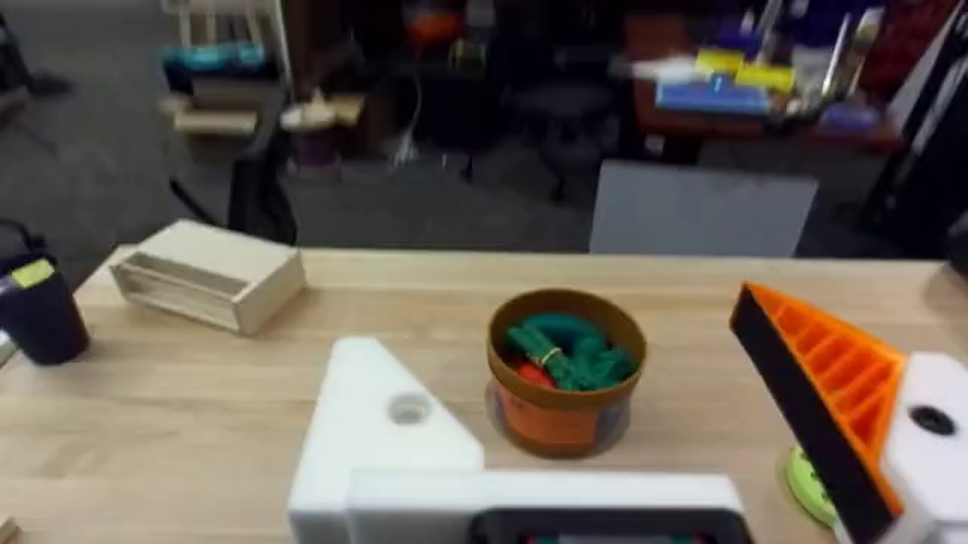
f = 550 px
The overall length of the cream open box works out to 7.9 inches.
